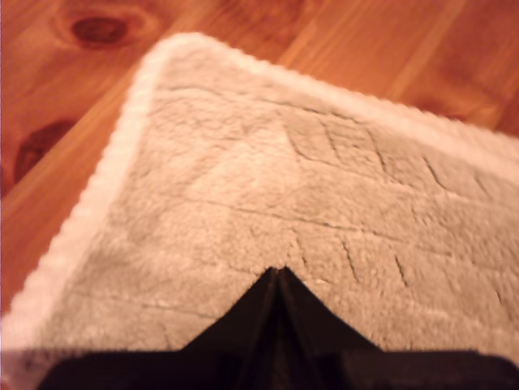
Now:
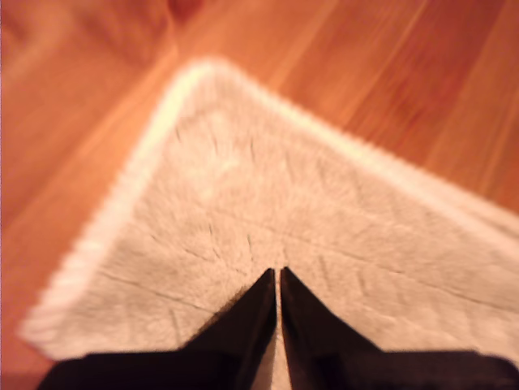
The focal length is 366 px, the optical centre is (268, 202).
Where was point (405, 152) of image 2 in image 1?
out of view
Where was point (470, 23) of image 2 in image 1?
out of view
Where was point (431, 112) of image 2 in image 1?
out of view
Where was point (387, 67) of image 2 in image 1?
out of view
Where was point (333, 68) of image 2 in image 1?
[489, 38]
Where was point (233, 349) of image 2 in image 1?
on the gripper
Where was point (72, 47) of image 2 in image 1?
[212, 29]
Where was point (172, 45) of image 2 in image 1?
[310, 21]
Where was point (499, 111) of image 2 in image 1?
out of view
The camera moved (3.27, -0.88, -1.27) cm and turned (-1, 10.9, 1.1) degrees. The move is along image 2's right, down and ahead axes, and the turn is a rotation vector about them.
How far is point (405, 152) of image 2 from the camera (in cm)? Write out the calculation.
Same point in image 1: out of view, so can't triangulate
Depth by eye ≈ 20.0 cm
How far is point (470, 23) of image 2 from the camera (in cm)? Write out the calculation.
Same point in image 1: out of view, so can't triangulate
Depth by eye ≈ 23.4 cm
